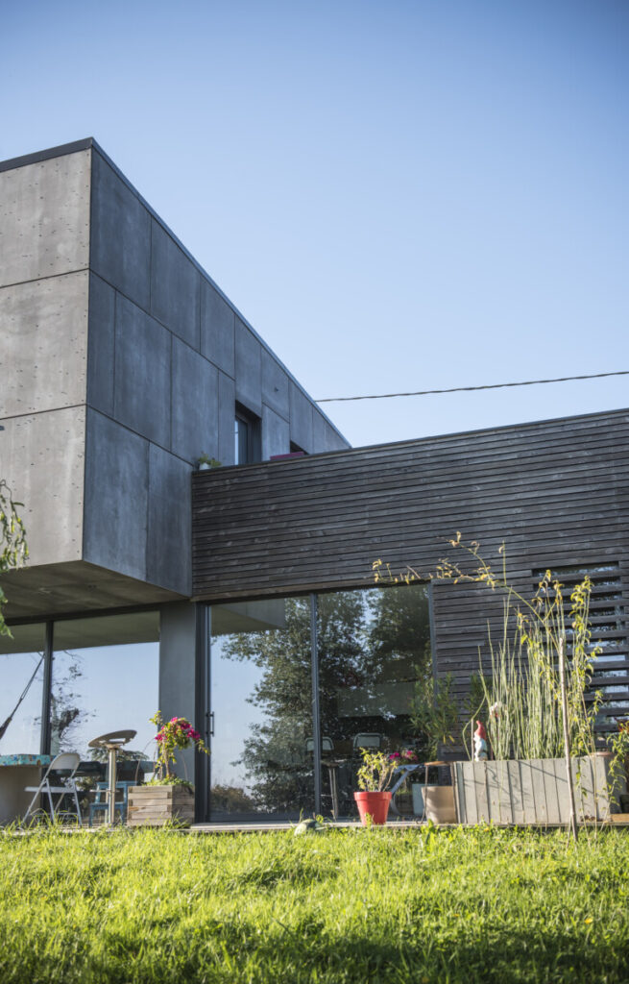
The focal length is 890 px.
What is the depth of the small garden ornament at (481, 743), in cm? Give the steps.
Edges: (479, 720), (481, 761)
True size: about 25.5 cm
Apparent size = sqrt((481 - 479)^2 + (761 - 720)^2) = 41 px
Distance from the camera = focal length * true size / apparent size = 890 * 25.5 / 41 = 553.5 cm
